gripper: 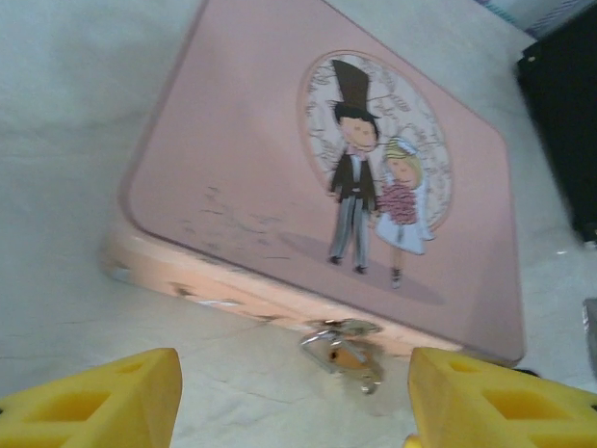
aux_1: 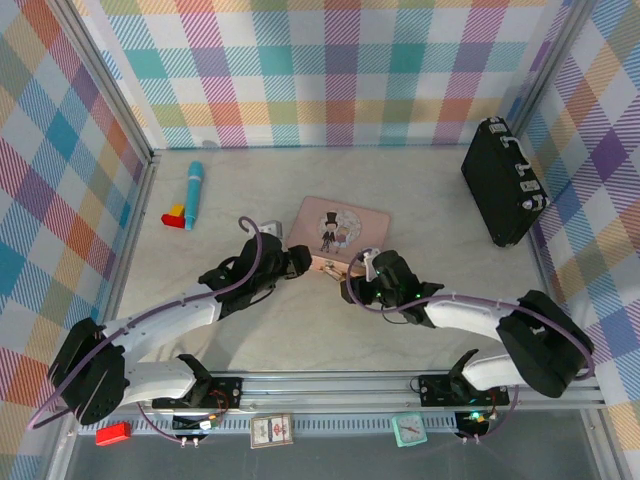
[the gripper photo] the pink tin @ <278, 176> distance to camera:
6.7 in
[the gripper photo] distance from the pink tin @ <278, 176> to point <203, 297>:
3.1 in
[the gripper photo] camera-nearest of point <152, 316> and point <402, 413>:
point <152, 316>
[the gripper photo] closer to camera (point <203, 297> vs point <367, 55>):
point <203, 297>
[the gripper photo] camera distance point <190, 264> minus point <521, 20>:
-19.6 in
